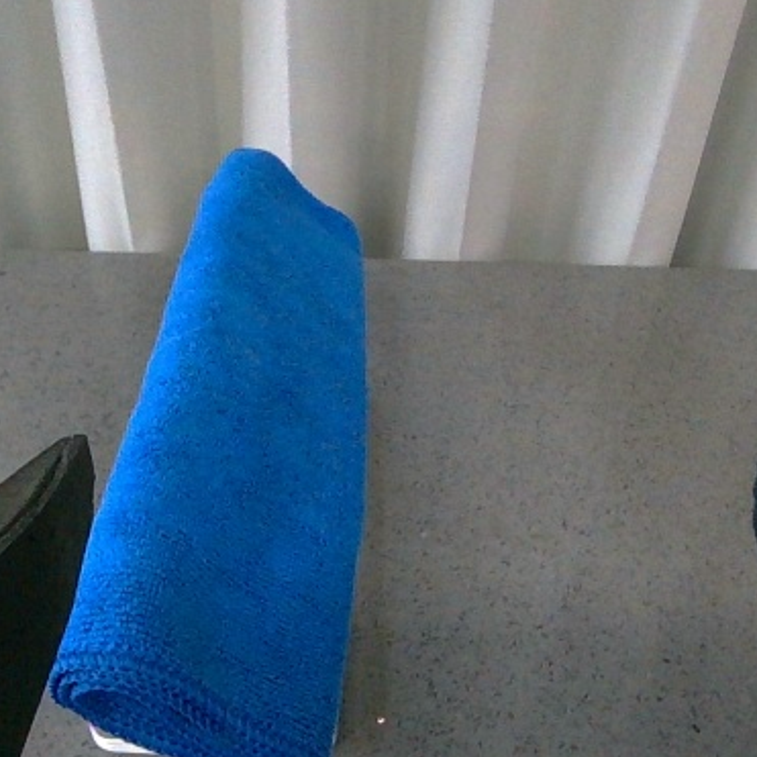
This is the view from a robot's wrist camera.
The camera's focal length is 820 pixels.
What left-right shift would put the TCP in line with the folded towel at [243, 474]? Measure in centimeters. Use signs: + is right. -5
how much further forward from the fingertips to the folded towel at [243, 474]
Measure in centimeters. 17
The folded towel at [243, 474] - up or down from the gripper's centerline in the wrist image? down
